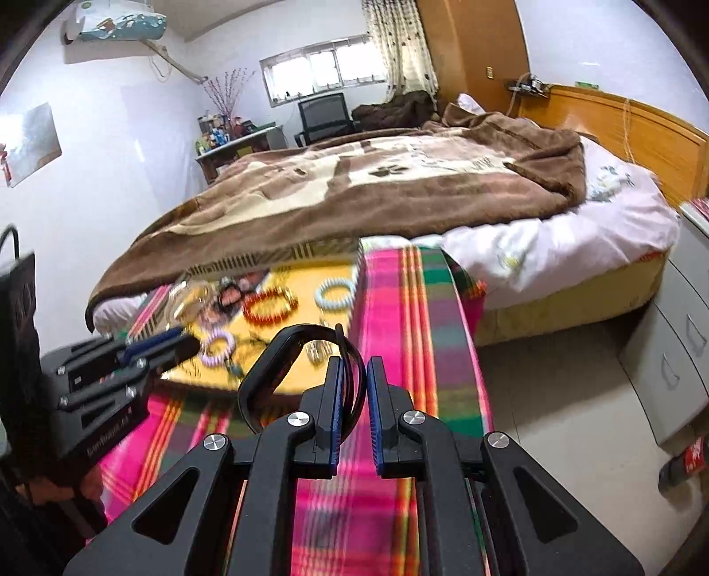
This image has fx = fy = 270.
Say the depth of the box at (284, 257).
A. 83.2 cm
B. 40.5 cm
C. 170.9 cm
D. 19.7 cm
B
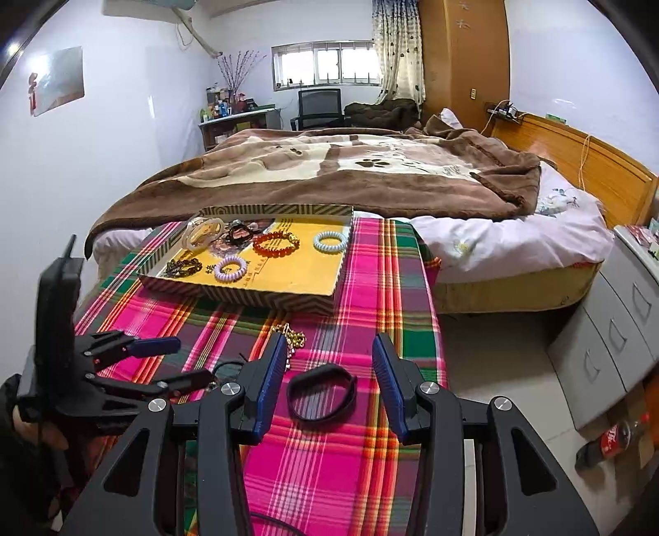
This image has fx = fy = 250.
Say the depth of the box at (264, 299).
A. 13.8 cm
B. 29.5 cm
B
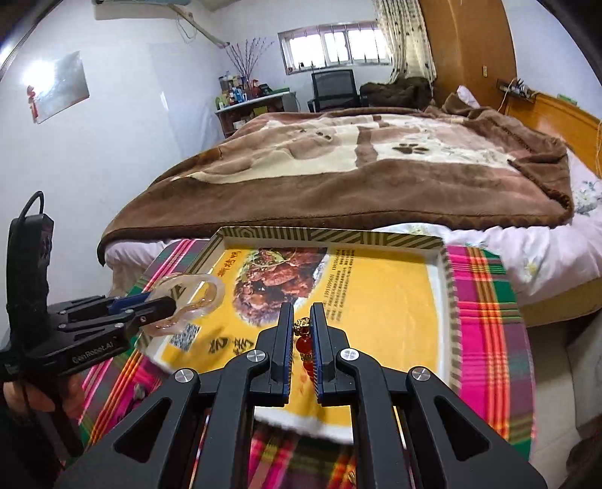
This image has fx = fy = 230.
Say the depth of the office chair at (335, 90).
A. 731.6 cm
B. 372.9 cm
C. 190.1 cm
C
